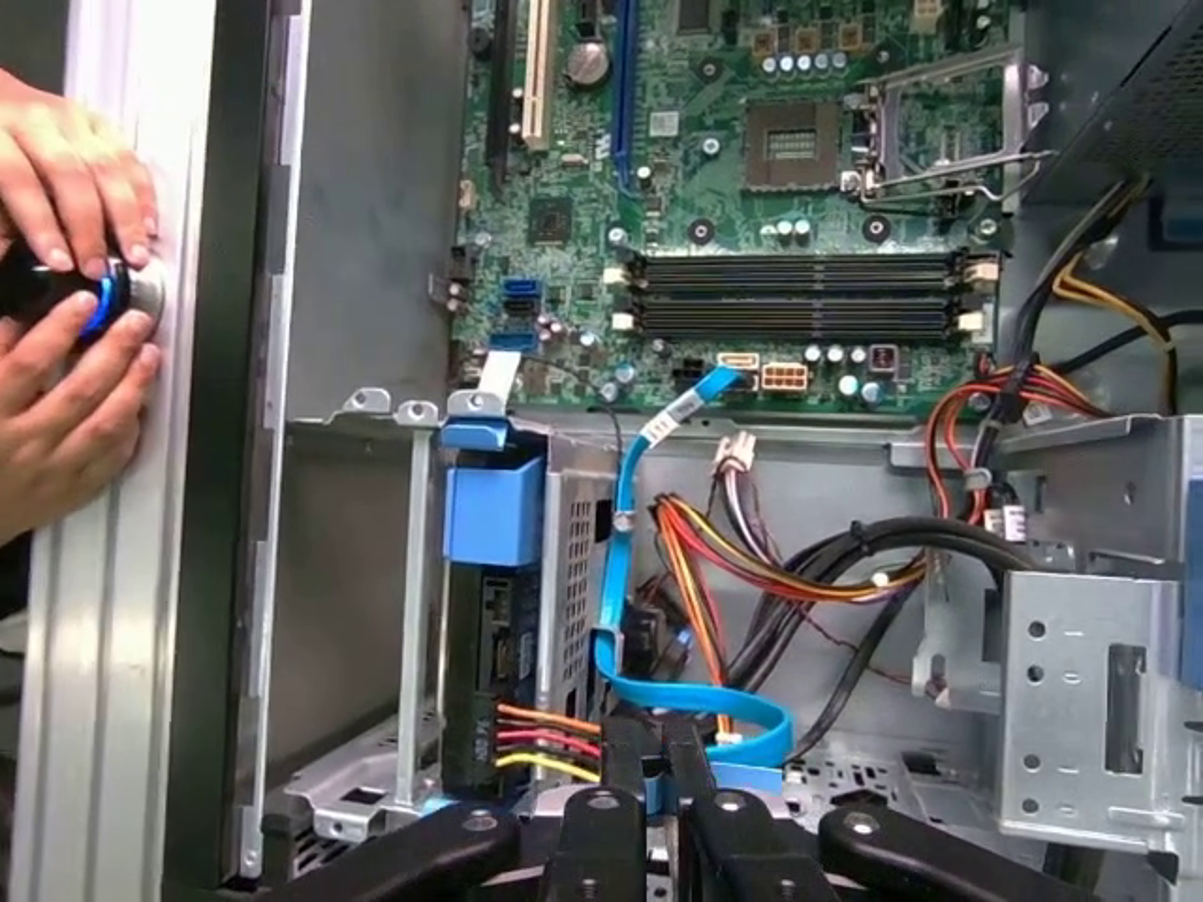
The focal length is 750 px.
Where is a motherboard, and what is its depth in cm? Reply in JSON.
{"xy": [707, 183], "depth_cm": 33.3}
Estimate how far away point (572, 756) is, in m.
0.193
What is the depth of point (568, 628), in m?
0.226
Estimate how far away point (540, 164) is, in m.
0.351
